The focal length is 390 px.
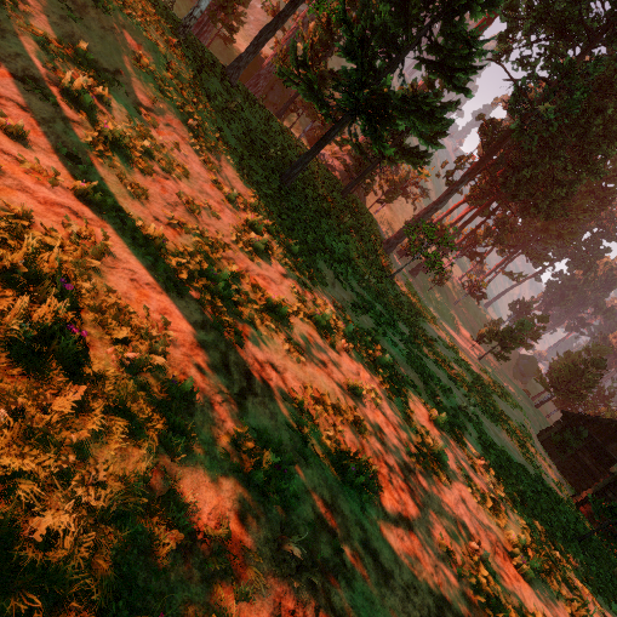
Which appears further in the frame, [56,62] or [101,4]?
[101,4]

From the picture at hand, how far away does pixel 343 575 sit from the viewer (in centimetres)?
484

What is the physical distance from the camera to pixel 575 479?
30205mm

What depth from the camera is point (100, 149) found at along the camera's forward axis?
8.17 m

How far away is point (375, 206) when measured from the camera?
6021cm

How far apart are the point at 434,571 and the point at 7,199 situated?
28.6 ft

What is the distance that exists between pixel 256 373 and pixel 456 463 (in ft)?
26.9

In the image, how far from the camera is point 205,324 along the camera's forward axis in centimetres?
660

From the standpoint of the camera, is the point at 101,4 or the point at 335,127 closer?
the point at 101,4

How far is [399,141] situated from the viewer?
1176 inches

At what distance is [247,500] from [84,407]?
2024mm

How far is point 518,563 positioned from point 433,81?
2674 cm

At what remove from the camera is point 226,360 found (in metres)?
6.24

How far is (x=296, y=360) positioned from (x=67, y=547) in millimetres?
6182

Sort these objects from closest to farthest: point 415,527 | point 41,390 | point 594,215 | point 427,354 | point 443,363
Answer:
1. point 41,390
2. point 415,527
3. point 427,354
4. point 443,363
5. point 594,215

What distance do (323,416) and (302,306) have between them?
4.46 metres

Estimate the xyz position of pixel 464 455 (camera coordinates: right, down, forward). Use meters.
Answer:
(5.16, 4.84, 13.21)

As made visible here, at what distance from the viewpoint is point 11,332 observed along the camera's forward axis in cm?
330

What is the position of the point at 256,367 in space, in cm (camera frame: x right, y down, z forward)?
(-94, 105, 694)

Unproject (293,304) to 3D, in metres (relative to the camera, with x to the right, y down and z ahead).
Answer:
(-0.44, -0.12, 11.17)

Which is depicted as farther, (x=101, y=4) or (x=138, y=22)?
(x=138, y=22)

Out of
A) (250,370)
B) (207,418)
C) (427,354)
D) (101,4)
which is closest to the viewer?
(207,418)

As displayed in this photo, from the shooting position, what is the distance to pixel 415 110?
17.2 m
